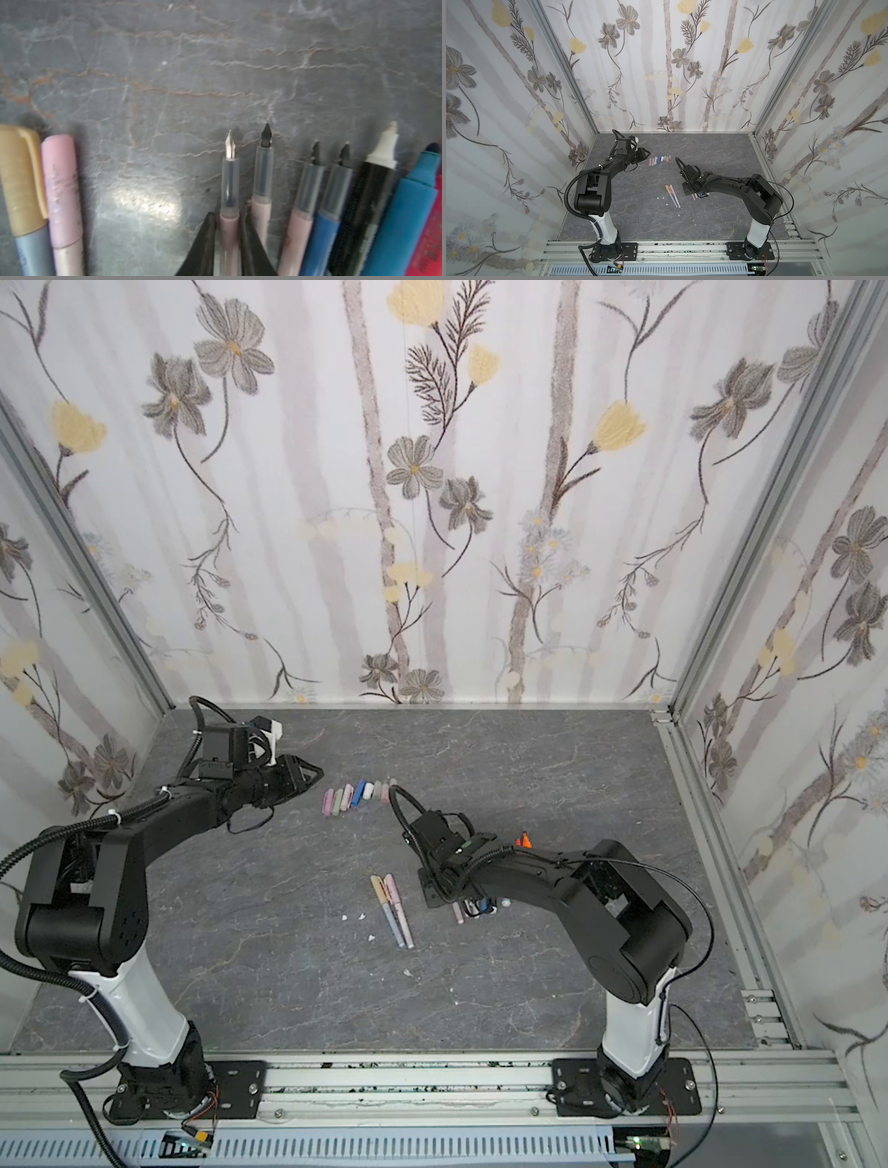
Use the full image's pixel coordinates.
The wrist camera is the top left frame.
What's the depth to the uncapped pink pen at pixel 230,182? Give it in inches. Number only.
3.6
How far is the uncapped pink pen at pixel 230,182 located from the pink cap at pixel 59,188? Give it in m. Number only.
0.092
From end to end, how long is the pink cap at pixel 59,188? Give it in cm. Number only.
5.8
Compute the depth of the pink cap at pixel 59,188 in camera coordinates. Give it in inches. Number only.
3.3
